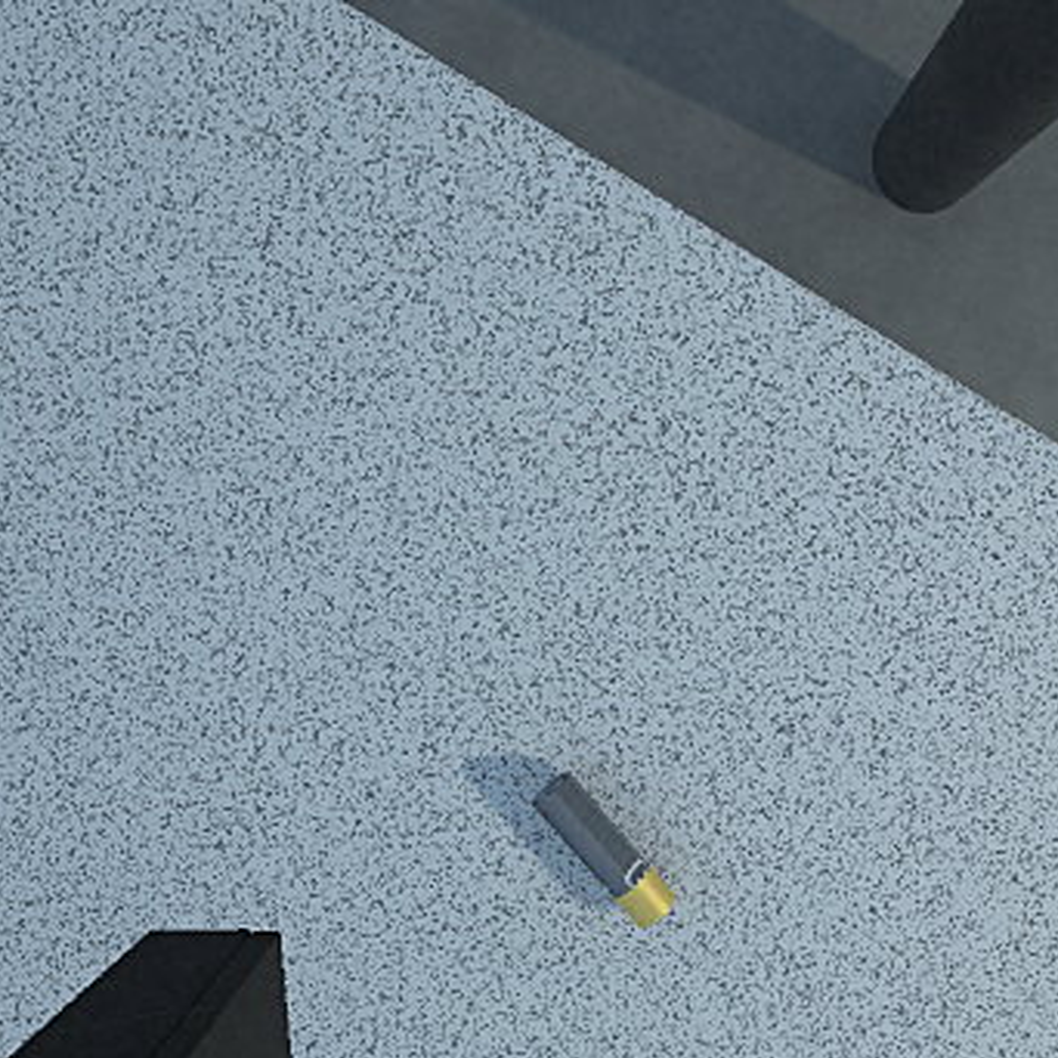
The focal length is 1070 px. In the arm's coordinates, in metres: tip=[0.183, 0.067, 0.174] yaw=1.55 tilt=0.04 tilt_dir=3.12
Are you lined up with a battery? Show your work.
Battery: at (604, 849)
Where the gripper would land: (723, 602)
Offset right in the picture ≈ -0.035 m
Offset up in the picture ≈ -0.070 m
Picture right, in the arm's axes = (cos(yaw), sin(yaw)) = (cos(1.55), sin(1.55)) = (0.021, 1.000)
Picture up, in the arm's axes = (-sin(yaw), cos(yaw)) = (-1.000, 0.021)
Move = offset right × picture right + offset up × picture up = -0.035 × (0.021, 1.000) + (-0.070) × (-1.000, 0.021) = (0.069, -0.036) m
New position = tip + move = (0.183, 0.067) + (0.069, -0.036) = (0.252, 0.031) m
Length of the move = √(0.069² + (-0.036)²) = 0.078 m
Lined up (within 0.02 m)? 0.078 ≥ 0.02, so no
